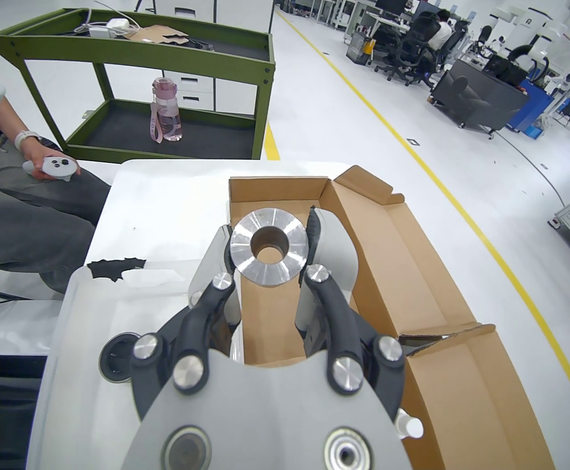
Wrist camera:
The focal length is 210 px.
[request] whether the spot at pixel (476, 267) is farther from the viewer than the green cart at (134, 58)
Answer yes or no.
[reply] yes
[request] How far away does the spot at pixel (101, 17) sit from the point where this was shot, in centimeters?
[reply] about 59.7 centimeters
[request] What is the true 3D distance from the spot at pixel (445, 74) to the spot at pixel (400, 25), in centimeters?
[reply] about 113.7 centimeters
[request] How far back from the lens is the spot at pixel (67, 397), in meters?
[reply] about 0.238 meters
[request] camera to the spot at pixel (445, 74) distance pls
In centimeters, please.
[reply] about 271.6 centimeters
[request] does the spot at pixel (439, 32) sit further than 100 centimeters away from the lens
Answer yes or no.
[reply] yes
